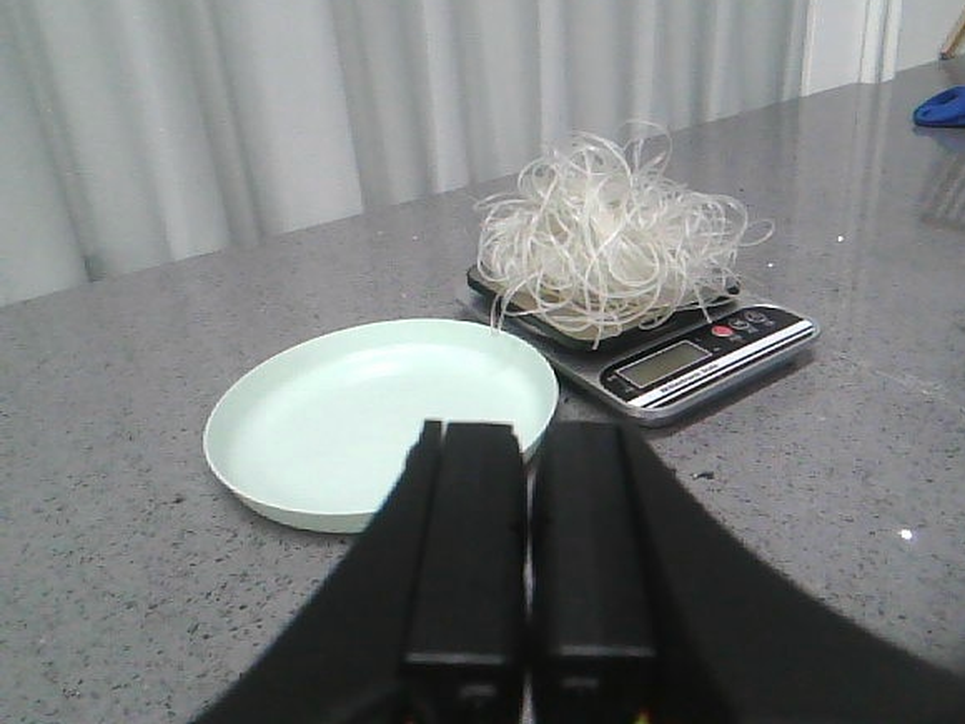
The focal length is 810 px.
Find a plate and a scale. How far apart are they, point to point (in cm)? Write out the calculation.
Plate: at (311, 433), depth ≈ 44.2 cm
Scale: at (656, 375), depth ≈ 43.9 cm
Gap across the image ≈ 18.9 cm
Depth gap = 44.2 - 43.9 = 0.3 cm
Total distance = sqrt(gap across the image^2 + depth gap^2) = sqrt(18.9^2 + 0.3^2) = 18.9 cm
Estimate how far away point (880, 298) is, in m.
0.56
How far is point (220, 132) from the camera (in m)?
0.73
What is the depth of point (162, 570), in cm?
36.1
